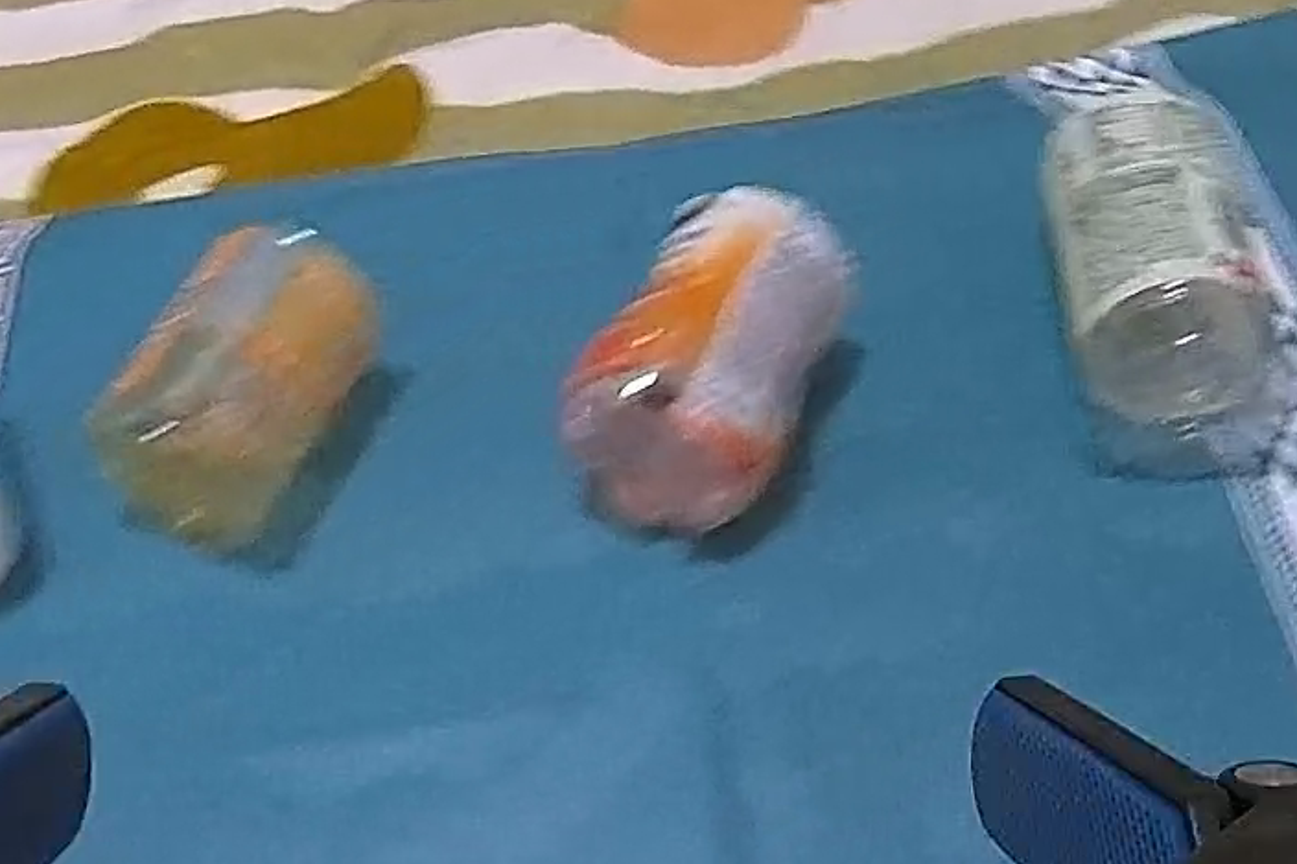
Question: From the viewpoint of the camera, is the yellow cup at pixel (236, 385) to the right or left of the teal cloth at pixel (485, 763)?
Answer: left

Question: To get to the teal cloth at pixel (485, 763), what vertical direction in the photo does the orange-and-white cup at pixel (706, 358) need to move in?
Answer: down

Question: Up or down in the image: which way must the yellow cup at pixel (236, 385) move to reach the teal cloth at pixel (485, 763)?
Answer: down

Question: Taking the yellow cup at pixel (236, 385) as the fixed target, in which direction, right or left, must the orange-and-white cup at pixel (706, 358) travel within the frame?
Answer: left

